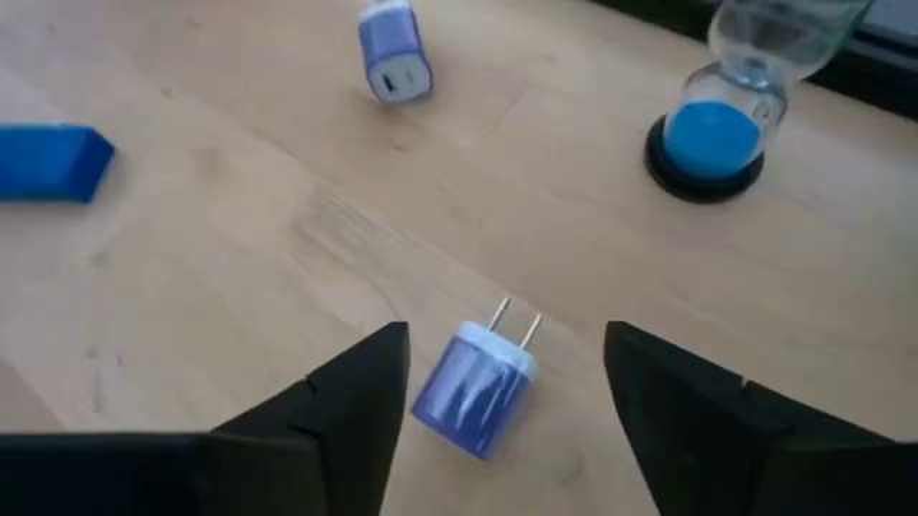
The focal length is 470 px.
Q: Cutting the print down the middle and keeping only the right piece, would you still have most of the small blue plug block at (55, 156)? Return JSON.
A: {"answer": "no"}
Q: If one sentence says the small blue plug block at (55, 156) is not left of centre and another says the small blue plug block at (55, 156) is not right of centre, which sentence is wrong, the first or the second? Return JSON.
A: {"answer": "the first"}
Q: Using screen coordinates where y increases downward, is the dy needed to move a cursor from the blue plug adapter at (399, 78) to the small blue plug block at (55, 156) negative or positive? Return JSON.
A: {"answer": "positive"}
